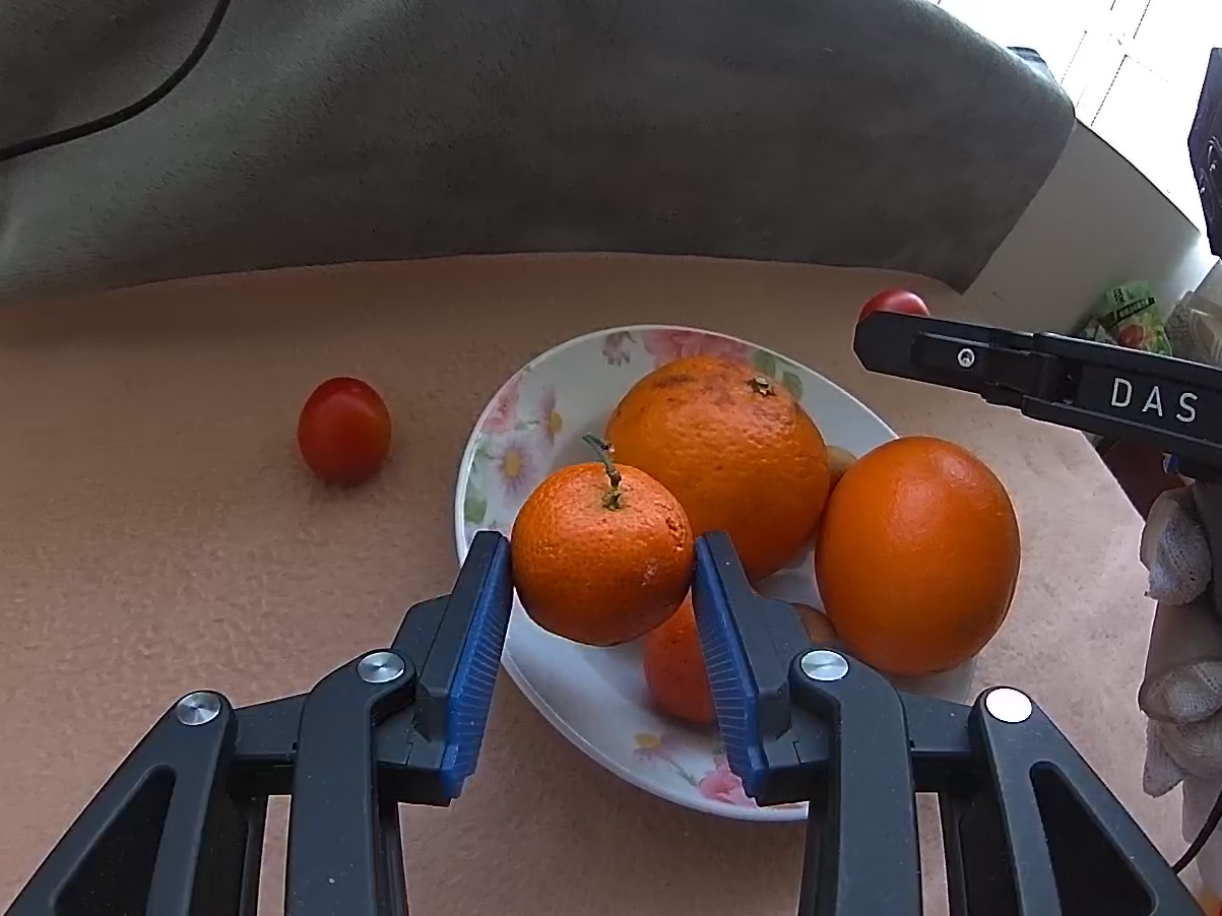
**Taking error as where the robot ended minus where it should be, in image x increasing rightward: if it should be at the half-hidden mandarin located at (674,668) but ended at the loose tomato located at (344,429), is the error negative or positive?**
negative

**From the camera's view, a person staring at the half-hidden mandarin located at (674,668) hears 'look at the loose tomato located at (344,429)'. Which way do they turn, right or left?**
left

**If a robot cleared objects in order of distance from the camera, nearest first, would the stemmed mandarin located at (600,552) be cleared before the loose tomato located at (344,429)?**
yes

